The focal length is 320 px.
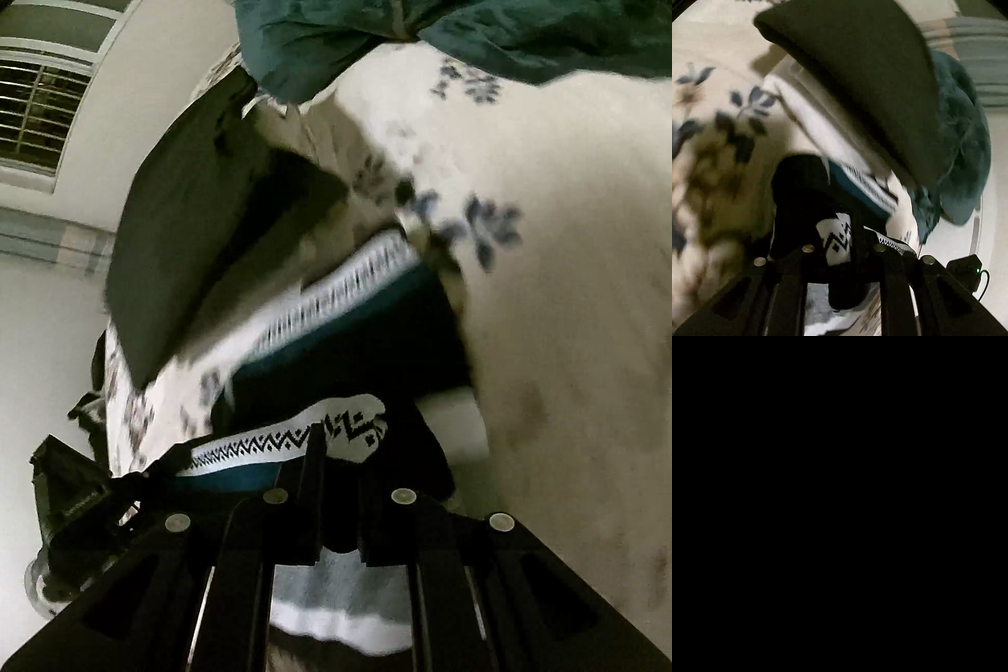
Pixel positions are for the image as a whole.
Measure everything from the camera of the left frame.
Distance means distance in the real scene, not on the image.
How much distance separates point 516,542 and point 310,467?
6.6 centimetres

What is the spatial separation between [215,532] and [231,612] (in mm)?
31

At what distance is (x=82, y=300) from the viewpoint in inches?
53.45

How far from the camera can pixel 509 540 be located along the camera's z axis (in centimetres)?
5.8

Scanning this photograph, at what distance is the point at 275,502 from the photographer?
76mm

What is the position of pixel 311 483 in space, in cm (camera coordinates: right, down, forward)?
(-0.7, 4.3, 8.7)

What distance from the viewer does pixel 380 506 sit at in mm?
80

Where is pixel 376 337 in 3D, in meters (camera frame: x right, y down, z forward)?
(0.017, 0.001, 0.133)

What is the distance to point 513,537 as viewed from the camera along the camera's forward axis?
0.059 meters

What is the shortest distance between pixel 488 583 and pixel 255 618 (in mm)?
52

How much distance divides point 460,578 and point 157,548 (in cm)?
6.9

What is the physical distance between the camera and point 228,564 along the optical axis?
52mm

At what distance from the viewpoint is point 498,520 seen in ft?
0.214

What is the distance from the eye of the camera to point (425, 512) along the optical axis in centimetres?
7.2
